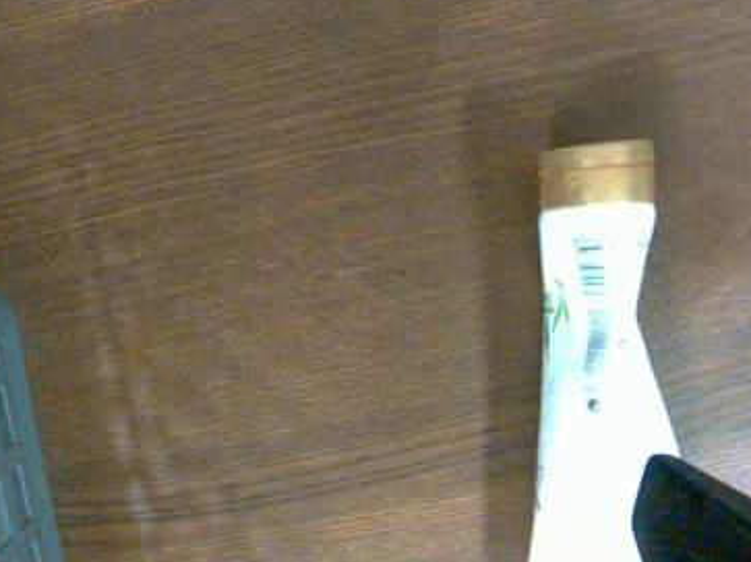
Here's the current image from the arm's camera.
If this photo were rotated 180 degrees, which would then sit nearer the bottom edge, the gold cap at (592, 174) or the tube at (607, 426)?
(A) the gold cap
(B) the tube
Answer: A
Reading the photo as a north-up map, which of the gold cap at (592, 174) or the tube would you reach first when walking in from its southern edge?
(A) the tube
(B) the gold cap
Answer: A
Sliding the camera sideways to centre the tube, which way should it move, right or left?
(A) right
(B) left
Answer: A
